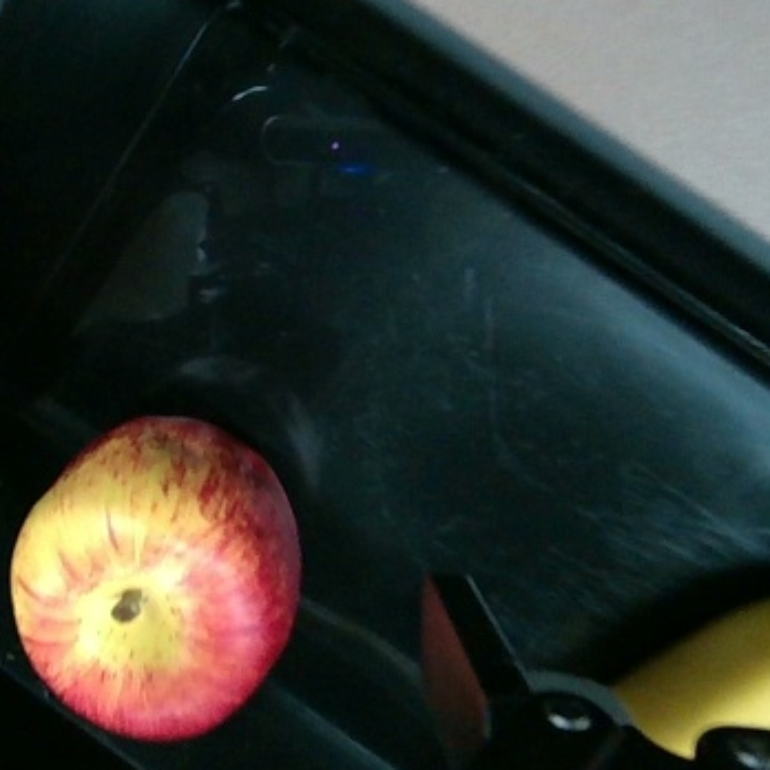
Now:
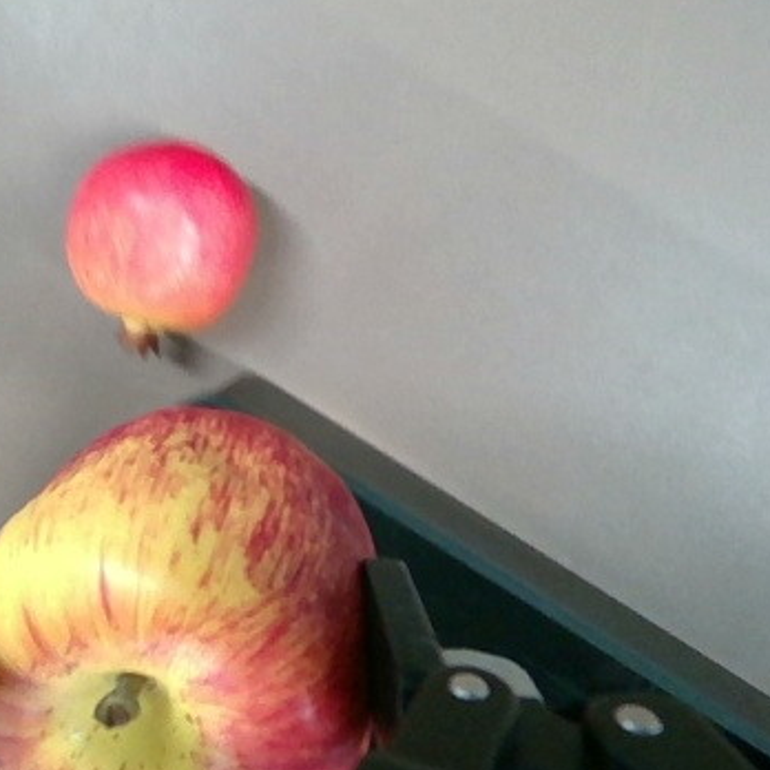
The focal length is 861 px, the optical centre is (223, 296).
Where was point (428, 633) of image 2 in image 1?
on the gripper
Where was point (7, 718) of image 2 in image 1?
moved
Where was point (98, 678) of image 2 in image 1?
moved
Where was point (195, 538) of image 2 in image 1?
moved
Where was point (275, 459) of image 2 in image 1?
moved
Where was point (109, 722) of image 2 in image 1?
moved
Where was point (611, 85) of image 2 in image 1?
out of view
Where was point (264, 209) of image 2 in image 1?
out of view
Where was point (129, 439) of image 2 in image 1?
moved
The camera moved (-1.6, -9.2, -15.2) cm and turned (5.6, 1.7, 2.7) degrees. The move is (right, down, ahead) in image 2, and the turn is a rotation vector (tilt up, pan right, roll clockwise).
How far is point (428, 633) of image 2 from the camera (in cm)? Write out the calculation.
Match in image 1: it moves with the camera, so can't triangulate
Depth by eye ≈ 12.8 cm
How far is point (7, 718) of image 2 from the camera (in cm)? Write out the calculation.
Match in image 1: it moved, so can't triangulate
Depth by eye ≈ 12.8 cm
